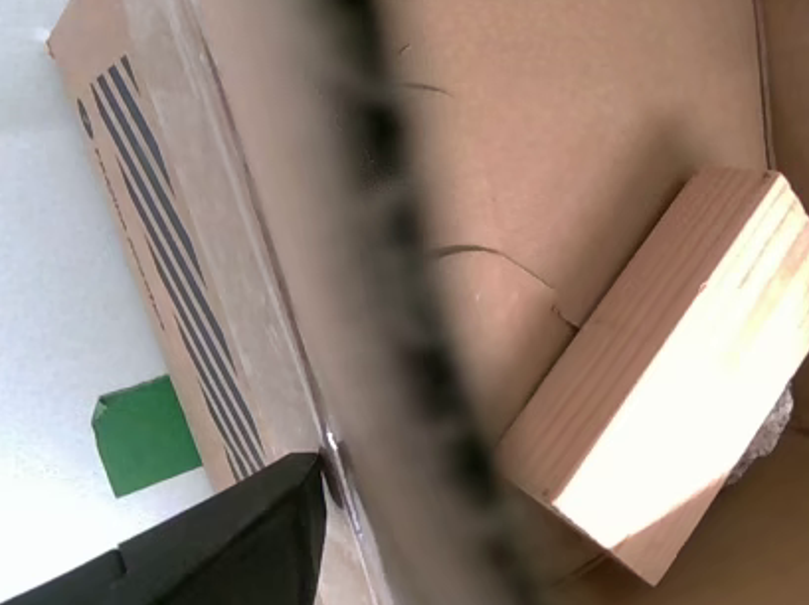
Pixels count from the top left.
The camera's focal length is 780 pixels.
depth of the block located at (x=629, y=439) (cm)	22.7
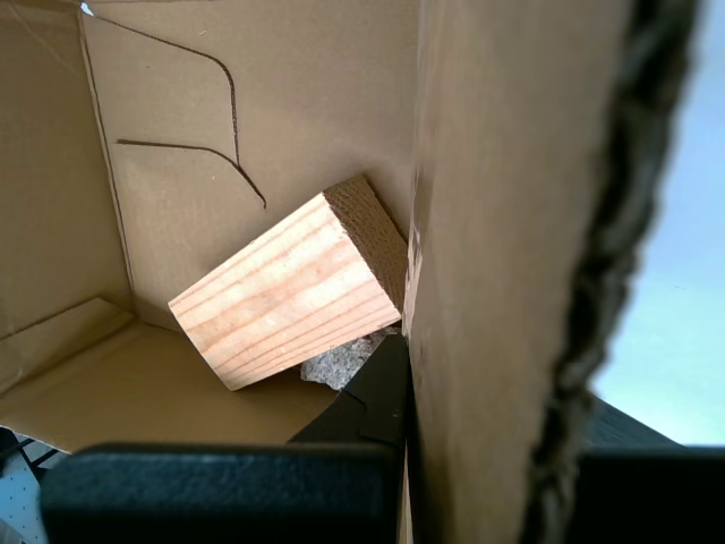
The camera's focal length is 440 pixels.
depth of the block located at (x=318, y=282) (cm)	18.0
